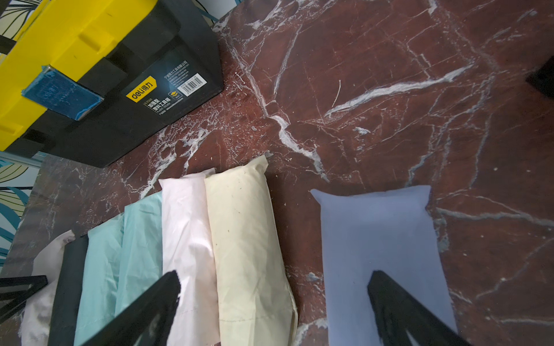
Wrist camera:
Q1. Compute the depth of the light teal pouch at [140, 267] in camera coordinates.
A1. approx. 8.6 in

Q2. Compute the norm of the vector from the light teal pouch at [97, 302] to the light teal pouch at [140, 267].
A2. approx. 3.4 in

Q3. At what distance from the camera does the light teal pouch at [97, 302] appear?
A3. approx. 9.4 in

